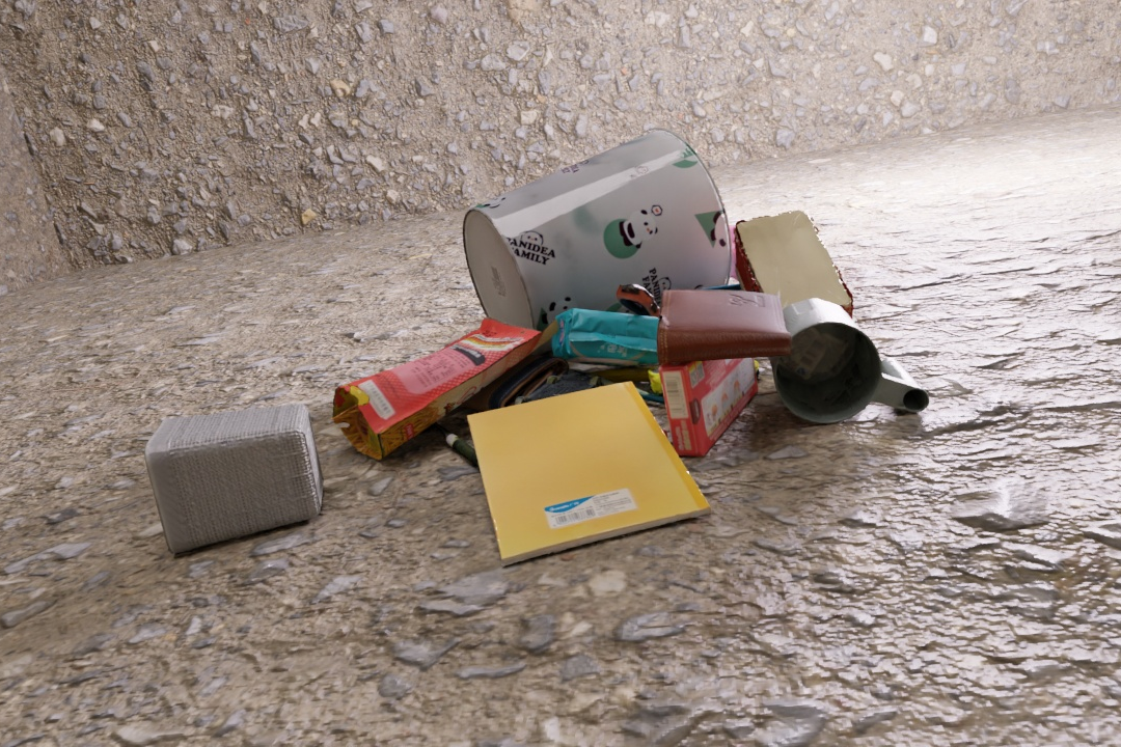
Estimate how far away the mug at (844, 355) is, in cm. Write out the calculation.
Endpoints: (803, 299), (915, 413)
Physical size: about 13.3 cm
Size in the image = sqrt((915 - 803)^2 + (413 - 299)^2) = 160 px
Focal length: about 950 px
Distance from the camera = focal length * physical size / size in the image = 950 * 13.3 / 160 = 79.0 cm
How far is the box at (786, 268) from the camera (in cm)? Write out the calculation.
Endpoints: (736, 269), (840, 270)
Physical size: about 10.4 cm
Size in the image = sqrt((840 - 736)^2 + (270 - 269)^2) = 104 px
Distance from the camera = focal length * physical size / size in the image = 950 * 10.4 / 104 = 95.0 cm
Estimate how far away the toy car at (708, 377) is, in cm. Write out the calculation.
Endpoints: (659, 383), (757, 377)
Physical size: about 9.2 cm
Size in the image = sqrt((757 - 659)^2 + (383 - 377)^2) = 98 px
Distance from the camera = focal length * physical size / size in the image = 950 * 9.2 / 98 = 89.2 cm
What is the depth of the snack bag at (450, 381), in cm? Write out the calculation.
Endpoints: (355, 448), (533, 329)
Physical size: about 20.3 cm
Size in the image = sqrt((533 - 355)^2 + (448 - 329)^2) = 214 px
Distance from the camera = focal length * physical size / size in the image = 950 * 20.3 / 214 = 90.1 cm
